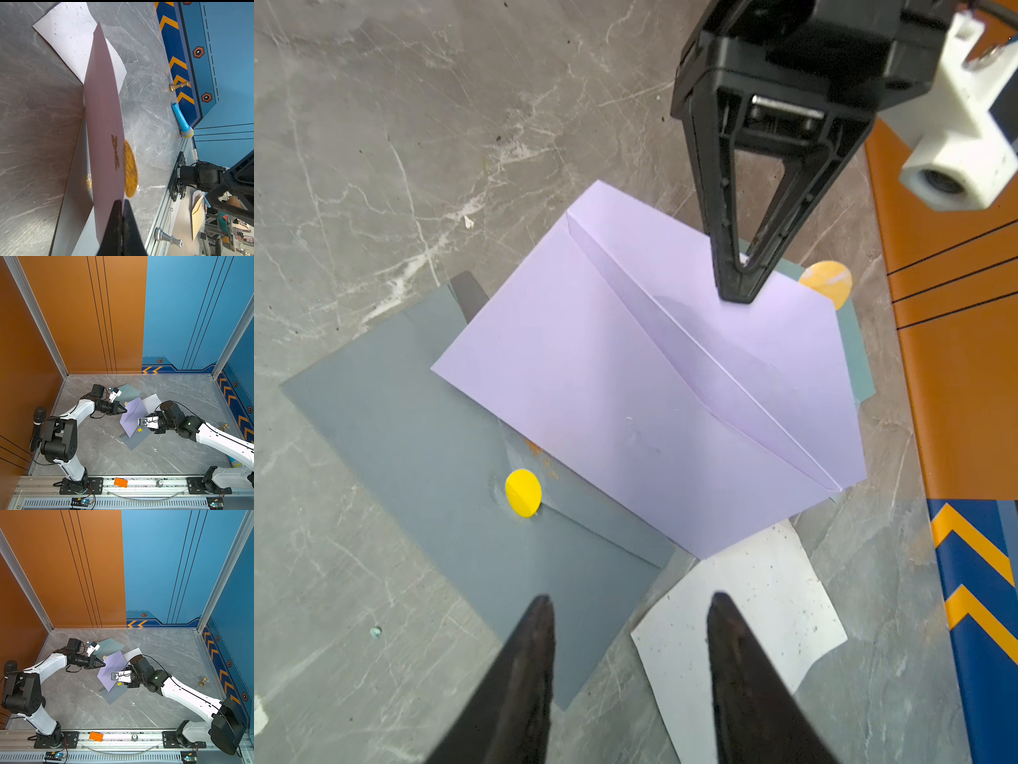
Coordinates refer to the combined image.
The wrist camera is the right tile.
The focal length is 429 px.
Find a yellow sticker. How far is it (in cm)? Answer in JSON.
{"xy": [522, 492], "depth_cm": 25.2}
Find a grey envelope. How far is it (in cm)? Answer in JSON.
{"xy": [417, 430], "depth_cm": 23.2}
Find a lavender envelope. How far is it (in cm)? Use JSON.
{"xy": [648, 396], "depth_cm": 22.3}
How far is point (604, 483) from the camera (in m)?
0.263
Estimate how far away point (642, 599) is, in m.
0.282
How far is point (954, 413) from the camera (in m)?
0.513
